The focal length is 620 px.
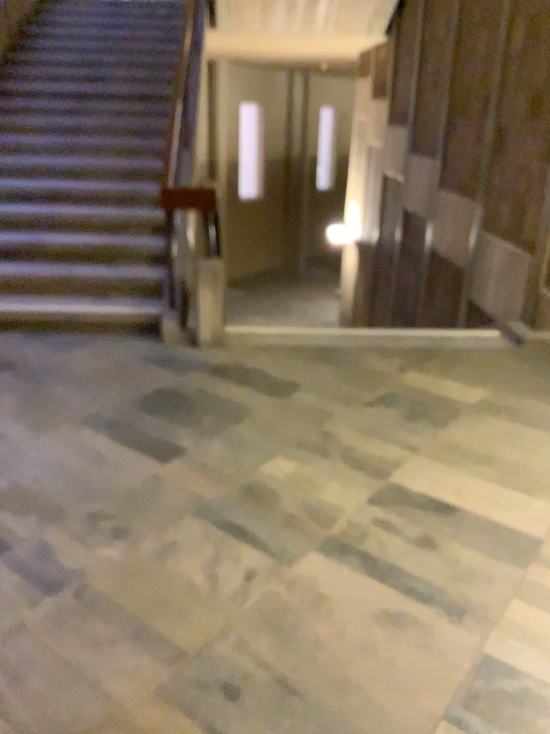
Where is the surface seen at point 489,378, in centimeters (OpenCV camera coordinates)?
(122, 11, 351)

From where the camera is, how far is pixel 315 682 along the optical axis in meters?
1.58

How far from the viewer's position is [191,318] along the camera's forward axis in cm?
378

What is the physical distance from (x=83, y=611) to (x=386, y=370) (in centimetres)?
227

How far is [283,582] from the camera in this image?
1.92 m

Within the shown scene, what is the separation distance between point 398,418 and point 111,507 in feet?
4.66

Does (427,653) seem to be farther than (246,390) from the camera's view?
No

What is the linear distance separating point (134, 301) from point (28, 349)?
0.80 metres

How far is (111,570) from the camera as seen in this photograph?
1936 millimetres

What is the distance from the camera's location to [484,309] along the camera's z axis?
4855 millimetres

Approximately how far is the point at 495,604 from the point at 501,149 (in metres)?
3.73

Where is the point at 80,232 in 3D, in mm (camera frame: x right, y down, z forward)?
(-1441, -942, 4633)

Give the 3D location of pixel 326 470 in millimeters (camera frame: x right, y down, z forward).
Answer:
(215, 454, 2543)

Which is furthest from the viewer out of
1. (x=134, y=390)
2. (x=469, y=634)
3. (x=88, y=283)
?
(x=88, y=283)

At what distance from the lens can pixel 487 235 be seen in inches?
190

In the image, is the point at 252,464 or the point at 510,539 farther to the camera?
the point at 252,464

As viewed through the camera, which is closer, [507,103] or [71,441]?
[71,441]

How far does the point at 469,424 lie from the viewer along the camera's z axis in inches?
117

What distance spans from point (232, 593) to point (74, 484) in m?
0.85

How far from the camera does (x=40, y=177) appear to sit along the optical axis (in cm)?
491

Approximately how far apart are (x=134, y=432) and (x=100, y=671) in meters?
1.29

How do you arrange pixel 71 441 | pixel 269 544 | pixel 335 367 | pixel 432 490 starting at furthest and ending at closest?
pixel 335 367 → pixel 71 441 → pixel 432 490 → pixel 269 544

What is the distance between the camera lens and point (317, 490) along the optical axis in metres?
2.41
